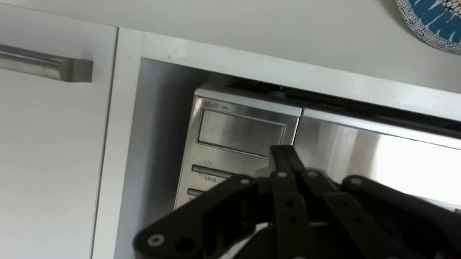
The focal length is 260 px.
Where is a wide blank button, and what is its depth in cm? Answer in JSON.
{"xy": [241, 131], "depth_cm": 21.1}
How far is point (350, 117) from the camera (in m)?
0.206
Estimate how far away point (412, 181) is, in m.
0.210
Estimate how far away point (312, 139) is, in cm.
21.0
